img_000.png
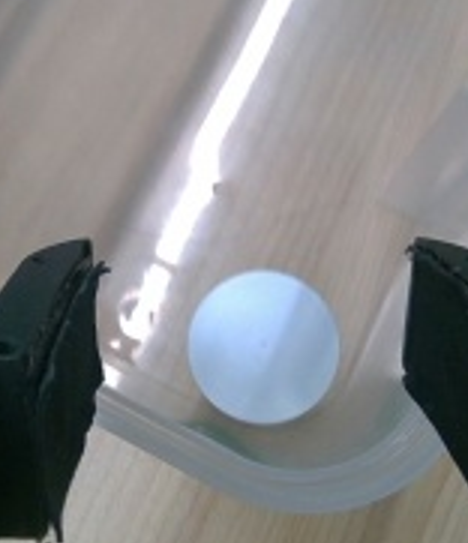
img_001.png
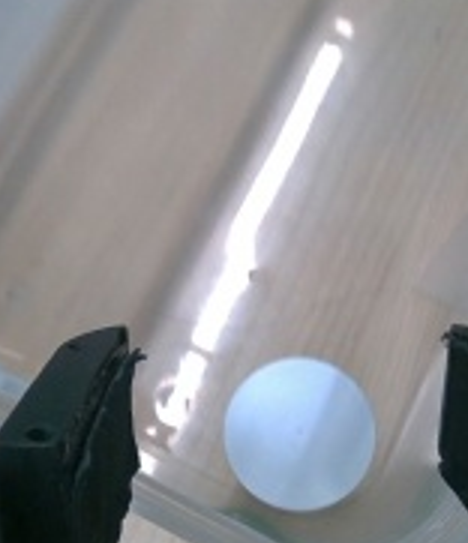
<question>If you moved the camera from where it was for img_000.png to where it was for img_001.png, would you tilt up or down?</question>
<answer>Up.</answer>
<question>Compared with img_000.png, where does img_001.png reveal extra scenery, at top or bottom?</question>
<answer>Top.</answer>
